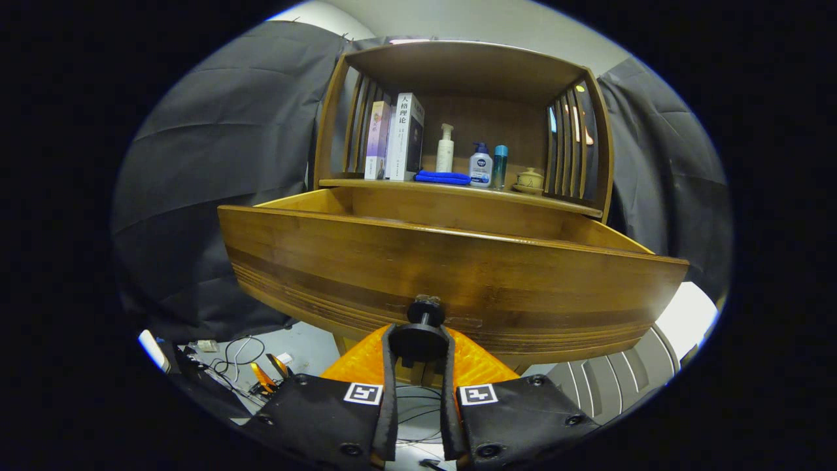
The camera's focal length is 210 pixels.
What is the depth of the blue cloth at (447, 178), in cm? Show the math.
True span ≈ 13.7 cm
Endpoints: (415, 176), (471, 180)
Span in the image = √((471 − 415)² + (180 − 176)²) = 56 px
Distance from the camera = focal length × true span ÷ span in the image = 210 × 13.7 ÷ 56 = 51.4 cm
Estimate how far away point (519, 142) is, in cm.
57.2
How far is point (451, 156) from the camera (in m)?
0.537
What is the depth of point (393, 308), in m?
0.160
